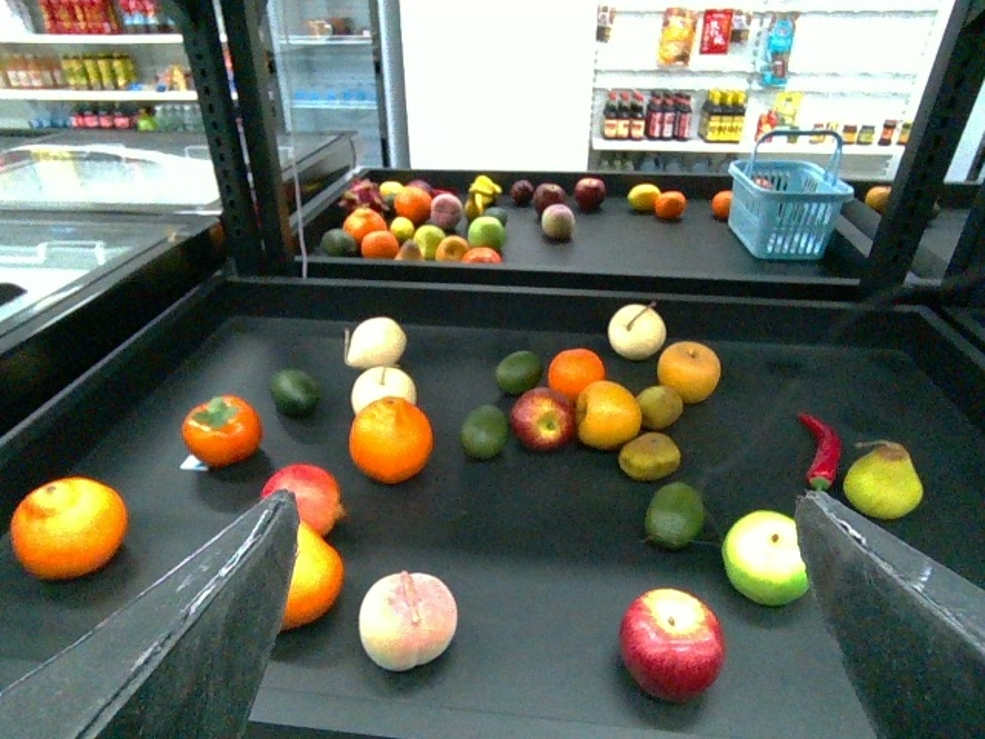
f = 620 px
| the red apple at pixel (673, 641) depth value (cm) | 48.9 |
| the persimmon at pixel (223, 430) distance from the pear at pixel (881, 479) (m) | 0.770 |
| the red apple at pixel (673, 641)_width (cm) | 8.2 |
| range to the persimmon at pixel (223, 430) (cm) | 73.3 |
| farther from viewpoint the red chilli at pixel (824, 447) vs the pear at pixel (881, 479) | red chilli |
